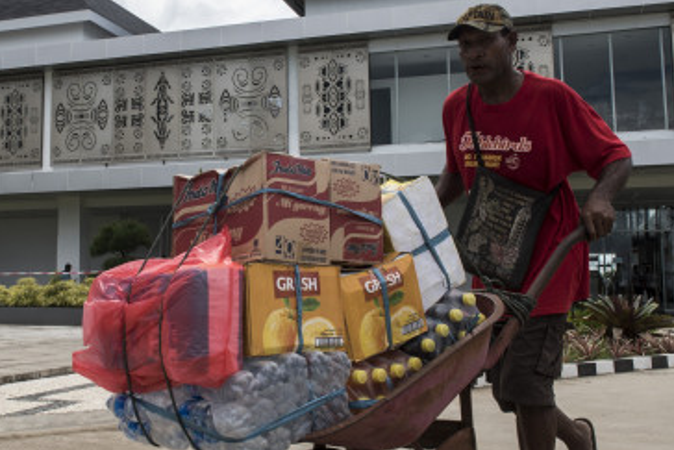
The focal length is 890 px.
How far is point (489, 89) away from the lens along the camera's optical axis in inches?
137

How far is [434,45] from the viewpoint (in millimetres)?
23543

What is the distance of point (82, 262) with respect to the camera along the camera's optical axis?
88.9 ft

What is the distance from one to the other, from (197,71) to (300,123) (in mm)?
3393

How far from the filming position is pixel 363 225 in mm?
2771

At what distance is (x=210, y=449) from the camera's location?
2.40 m

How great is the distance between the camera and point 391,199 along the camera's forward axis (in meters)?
2.92

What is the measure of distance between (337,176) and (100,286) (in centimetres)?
78

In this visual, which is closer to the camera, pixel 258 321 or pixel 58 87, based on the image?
pixel 258 321

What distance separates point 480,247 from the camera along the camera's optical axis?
11.6 ft

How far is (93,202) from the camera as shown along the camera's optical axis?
27075 mm

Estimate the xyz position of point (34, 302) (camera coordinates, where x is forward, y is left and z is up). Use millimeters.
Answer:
(19858, 6901, -1792)

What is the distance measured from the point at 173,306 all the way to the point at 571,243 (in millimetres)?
1576

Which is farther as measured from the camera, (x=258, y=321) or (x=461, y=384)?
(x=461, y=384)

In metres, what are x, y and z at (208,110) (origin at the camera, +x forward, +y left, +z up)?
(24.70, 3.60, 3.22)

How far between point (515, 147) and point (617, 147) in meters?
0.36

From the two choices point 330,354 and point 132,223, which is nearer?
point 330,354

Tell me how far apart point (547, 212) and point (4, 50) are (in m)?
25.4

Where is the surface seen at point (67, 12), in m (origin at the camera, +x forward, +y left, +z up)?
(27.00, 8.43, 6.68)

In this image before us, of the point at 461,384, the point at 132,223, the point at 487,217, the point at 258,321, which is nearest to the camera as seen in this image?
the point at 258,321

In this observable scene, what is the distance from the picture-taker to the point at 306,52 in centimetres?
2417

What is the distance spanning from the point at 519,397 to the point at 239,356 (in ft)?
4.59

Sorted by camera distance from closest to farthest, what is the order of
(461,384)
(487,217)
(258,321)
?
1. (258,321)
2. (461,384)
3. (487,217)
